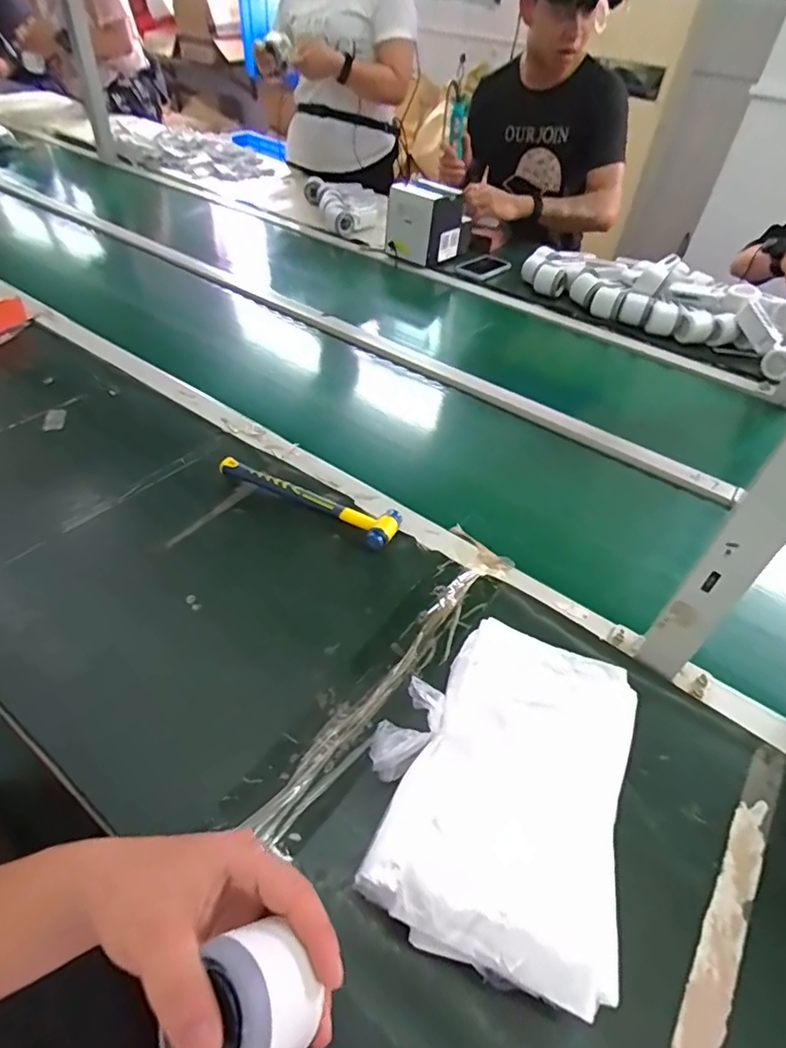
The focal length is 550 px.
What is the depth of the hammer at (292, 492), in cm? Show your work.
Opposite edges: (219, 469), (399, 528)
True size across the line of sight ≈ 23.6 cm
Size in pixels = sqrt((399 - 219)^2 + (528 - 469)^2) = 189 px
Depth = focal length * true size / size in pixels = 550 * 23.6 / 189 = 68.7 cm
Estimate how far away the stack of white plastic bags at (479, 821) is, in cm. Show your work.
Opposite edges: (586, 657), (484, 977)
True size across the line of sight ≈ 26.9 cm
Size in pixels = sqrt((586 - 484)^2 + (977 - 657)^2) = 336 px
Depth = focal length * true size / size in pixels = 550 * 26.9 / 336 = 44.0 cm
